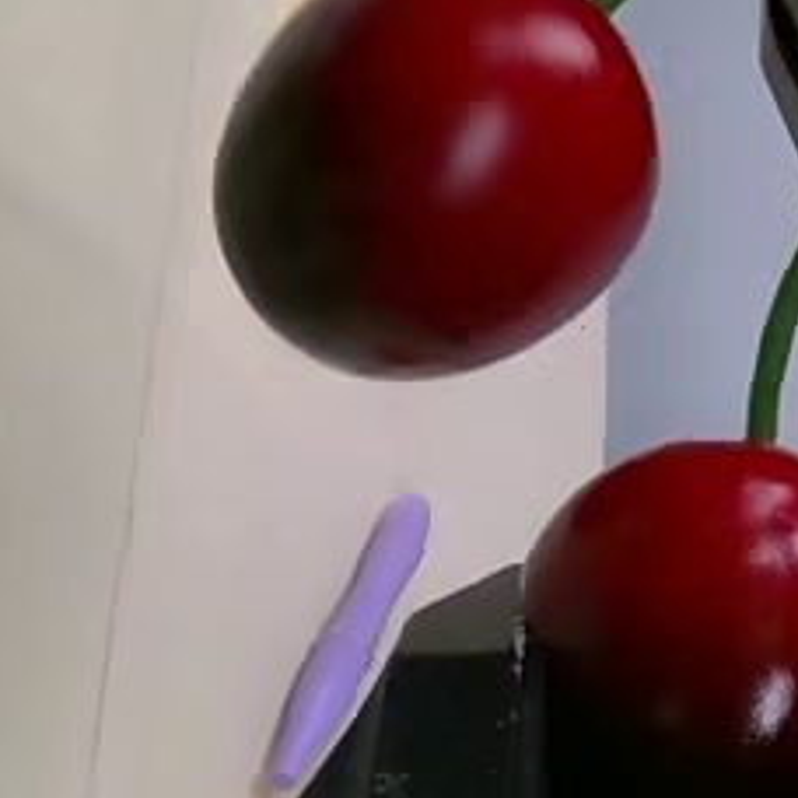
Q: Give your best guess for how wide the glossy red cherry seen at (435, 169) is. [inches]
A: 1.2
